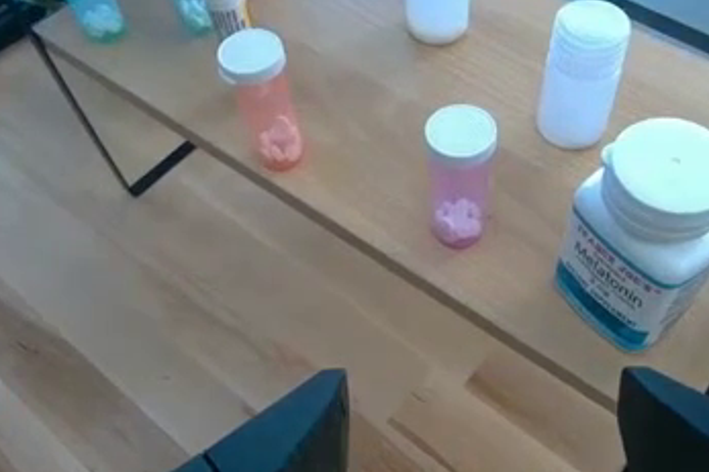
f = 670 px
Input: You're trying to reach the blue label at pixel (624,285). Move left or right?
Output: right
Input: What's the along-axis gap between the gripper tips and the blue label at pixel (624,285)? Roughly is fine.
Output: 12 cm
